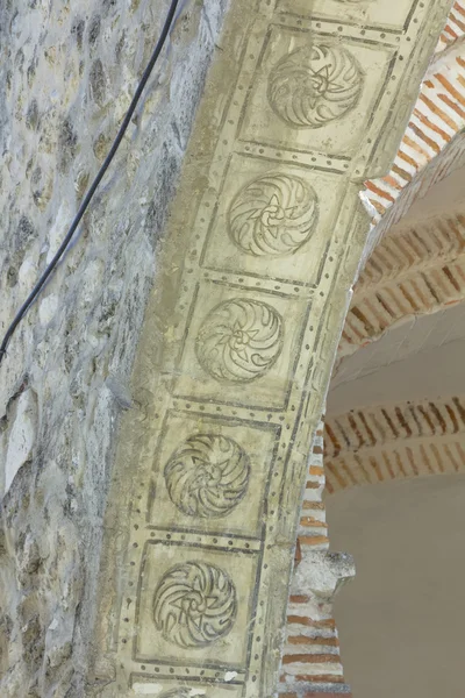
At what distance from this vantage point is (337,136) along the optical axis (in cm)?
262

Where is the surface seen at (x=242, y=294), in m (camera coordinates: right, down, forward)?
(0.02, -0.13, 2.66)

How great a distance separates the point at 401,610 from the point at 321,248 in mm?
4210

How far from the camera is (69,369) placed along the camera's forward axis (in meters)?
2.92

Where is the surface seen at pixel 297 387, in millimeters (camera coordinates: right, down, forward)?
(159, 96, 2709)

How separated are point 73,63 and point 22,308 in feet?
2.54

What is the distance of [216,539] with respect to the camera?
265cm

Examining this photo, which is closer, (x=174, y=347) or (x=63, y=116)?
(x=174, y=347)

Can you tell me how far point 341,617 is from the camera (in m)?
6.39

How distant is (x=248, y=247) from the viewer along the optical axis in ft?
8.66

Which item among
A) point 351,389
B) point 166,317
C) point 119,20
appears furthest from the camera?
point 351,389

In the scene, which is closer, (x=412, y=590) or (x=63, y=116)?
(x=63, y=116)

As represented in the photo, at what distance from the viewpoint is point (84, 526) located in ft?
8.82

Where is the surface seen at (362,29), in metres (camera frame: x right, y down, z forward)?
(0.30, -0.74, 2.56)

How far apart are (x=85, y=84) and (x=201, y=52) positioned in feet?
2.61

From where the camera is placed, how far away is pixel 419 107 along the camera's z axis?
3463 mm

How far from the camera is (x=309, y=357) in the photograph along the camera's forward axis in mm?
2715

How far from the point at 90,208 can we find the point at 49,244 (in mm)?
262

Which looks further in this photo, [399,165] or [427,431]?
[427,431]

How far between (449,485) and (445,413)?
18.2 inches

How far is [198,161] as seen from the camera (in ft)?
8.41

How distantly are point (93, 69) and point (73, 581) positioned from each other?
1493mm

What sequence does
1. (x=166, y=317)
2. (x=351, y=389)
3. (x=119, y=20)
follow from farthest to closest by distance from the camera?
(x=351, y=389), (x=119, y=20), (x=166, y=317)
